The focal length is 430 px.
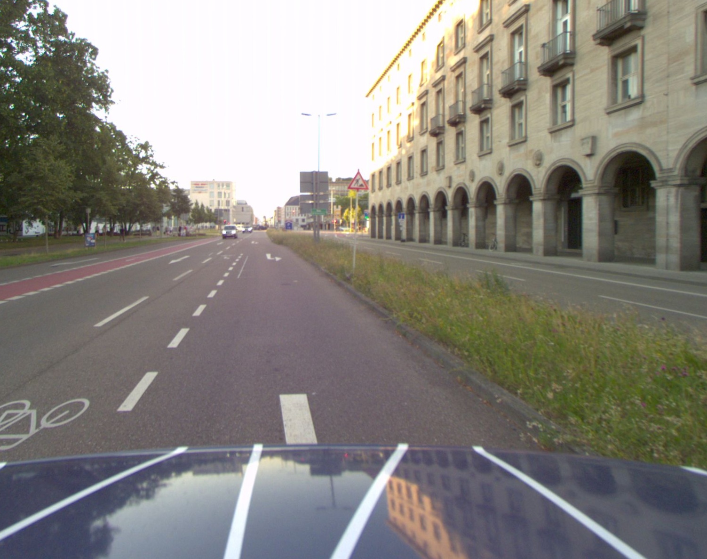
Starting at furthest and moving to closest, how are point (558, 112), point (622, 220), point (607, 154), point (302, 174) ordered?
1. point (302, 174)
2. point (622, 220)
3. point (558, 112)
4. point (607, 154)

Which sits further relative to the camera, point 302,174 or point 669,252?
point 302,174

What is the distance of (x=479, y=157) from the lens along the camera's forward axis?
1221 inches

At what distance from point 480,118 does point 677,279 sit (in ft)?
57.7

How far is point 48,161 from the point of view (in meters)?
20.7

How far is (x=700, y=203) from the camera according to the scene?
21.2 metres

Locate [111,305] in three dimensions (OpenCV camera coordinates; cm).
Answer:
(-544, 62, 875)

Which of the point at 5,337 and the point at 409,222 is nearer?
the point at 5,337

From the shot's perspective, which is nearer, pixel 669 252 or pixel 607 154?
pixel 669 252

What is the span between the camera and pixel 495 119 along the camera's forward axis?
2886 centimetres

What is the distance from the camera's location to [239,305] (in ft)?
29.2

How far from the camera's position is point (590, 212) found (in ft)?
71.7

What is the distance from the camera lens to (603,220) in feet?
70.1

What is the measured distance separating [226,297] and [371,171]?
52.2 metres

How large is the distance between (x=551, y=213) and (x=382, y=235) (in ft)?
108

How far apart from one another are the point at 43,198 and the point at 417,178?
32271mm

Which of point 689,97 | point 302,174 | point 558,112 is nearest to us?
point 689,97

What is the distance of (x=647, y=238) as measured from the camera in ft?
78.1

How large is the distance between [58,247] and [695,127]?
3619cm

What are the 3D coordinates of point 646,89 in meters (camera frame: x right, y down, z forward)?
(10.78, -7.41, 18.62)

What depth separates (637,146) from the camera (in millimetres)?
19145

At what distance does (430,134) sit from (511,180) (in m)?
13.6

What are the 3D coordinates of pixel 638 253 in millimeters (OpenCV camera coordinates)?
(13152, -1471, 24338)
